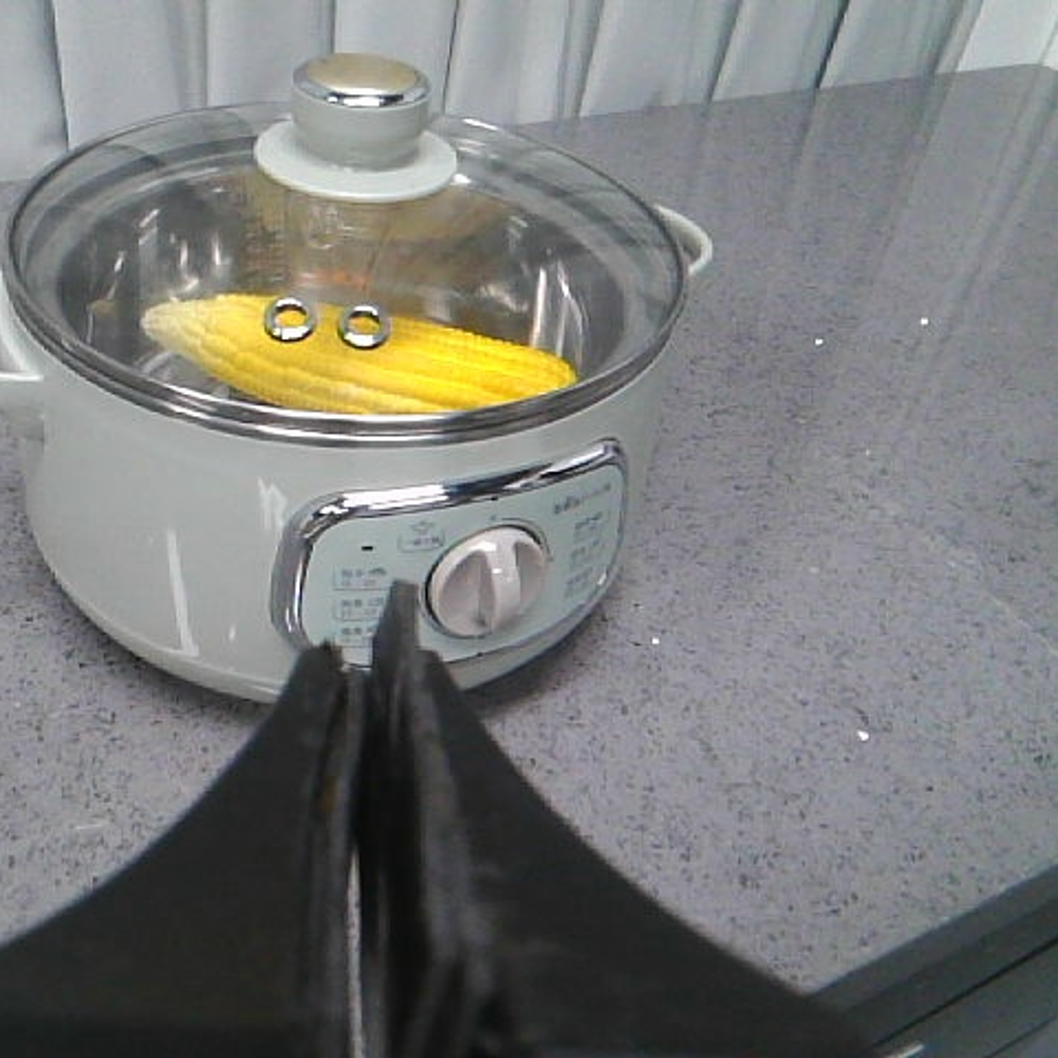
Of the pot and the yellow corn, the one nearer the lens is the pot.
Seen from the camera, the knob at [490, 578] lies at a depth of 13 inches.
